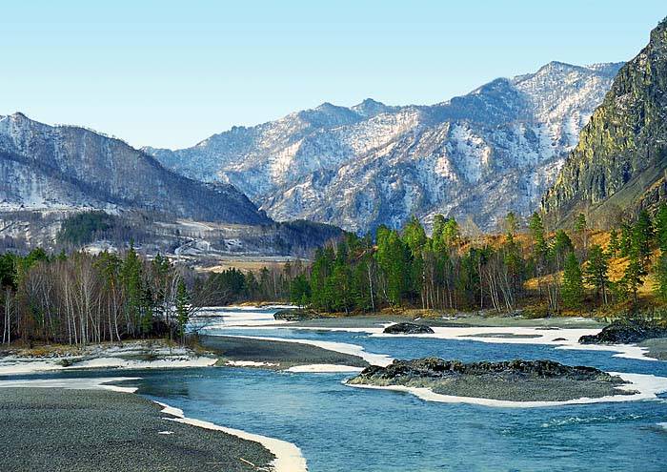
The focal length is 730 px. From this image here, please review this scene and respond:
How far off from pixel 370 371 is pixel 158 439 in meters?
29.6

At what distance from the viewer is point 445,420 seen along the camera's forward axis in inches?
1908

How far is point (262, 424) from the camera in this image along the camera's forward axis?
49.1 metres

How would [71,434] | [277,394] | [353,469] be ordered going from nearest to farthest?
[353,469]
[71,434]
[277,394]

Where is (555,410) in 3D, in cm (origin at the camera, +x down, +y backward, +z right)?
(1218, -5128, 1547)

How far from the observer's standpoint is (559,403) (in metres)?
53.7

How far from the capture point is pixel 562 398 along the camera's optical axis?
55469 millimetres

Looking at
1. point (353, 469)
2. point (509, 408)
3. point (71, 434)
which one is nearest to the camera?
point (353, 469)

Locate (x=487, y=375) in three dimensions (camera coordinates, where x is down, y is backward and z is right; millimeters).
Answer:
(12435, -65625, 13756)

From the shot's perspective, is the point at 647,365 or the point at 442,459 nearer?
the point at 442,459

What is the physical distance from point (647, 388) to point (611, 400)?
231 inches

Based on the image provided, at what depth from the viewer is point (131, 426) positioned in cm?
4681

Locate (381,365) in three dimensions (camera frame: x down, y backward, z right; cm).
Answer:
(1392, -7888, 517)

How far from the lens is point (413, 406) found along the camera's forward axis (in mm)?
54656

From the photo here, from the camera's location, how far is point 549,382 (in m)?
61.8

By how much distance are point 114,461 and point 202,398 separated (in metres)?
25.6

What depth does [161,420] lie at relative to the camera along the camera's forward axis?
163ft

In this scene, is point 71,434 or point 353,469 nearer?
point 353,469

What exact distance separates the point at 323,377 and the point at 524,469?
130ft

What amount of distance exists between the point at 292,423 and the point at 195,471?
47.2 ft

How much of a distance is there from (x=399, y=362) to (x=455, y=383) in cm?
1059

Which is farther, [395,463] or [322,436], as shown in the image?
[322,436]

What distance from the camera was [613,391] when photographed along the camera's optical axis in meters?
56.7
